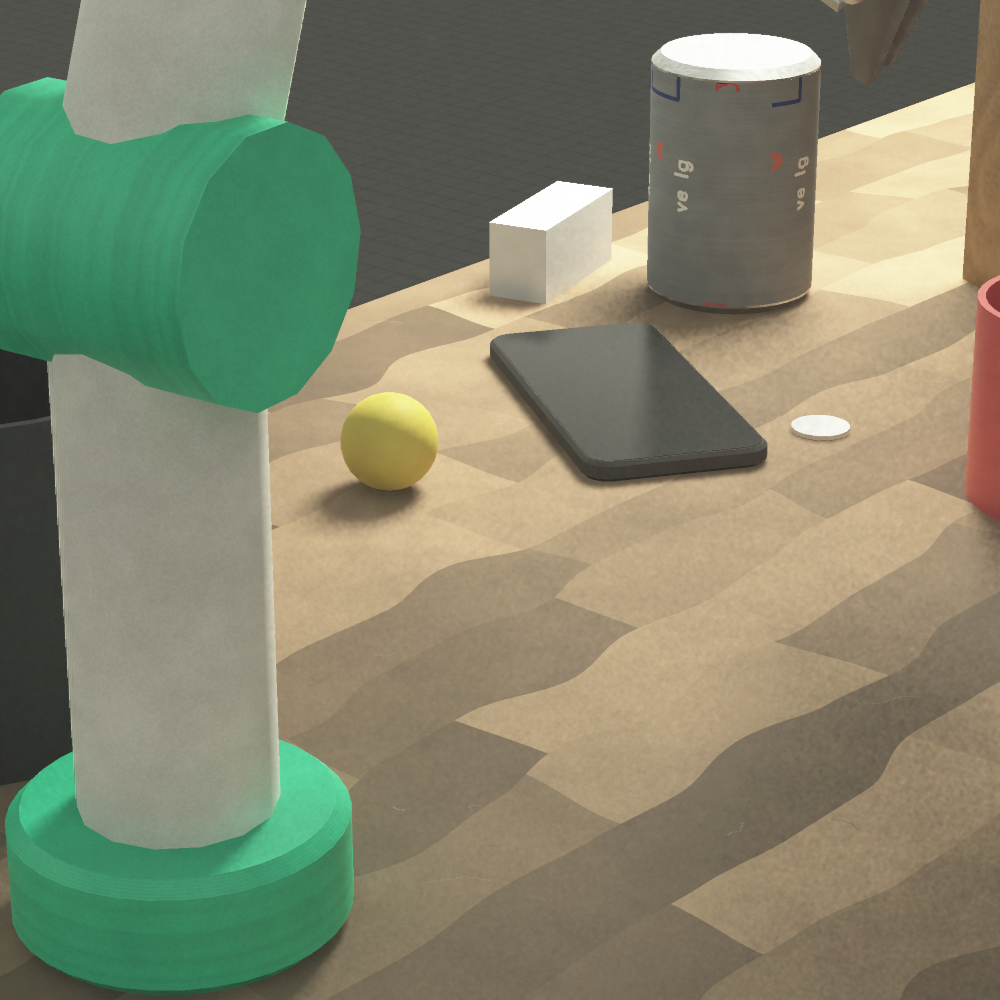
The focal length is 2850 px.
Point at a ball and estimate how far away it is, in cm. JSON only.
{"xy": [389, 441], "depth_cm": 104.6}
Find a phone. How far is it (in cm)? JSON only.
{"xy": [626, 402], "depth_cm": 113.1}
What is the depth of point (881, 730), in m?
0.89
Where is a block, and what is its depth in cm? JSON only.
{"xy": [550, 242], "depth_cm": 126.1}
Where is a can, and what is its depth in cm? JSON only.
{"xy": [732, 172], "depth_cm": 122.6}
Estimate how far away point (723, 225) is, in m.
1.24
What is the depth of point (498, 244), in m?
1.27
